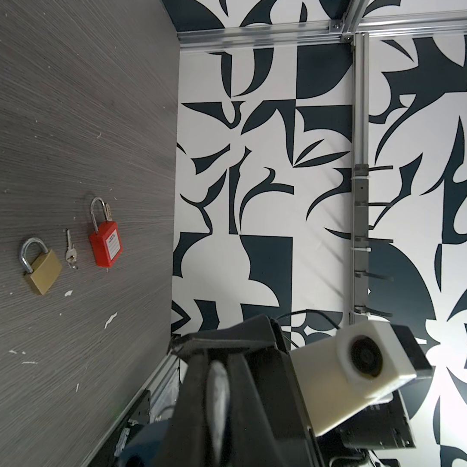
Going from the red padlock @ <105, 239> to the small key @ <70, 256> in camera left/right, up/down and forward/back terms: 2.5 centimeters to the left, 1.4 centimeters down and 4.0 centimeters back.
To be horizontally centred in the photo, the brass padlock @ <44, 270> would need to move right.
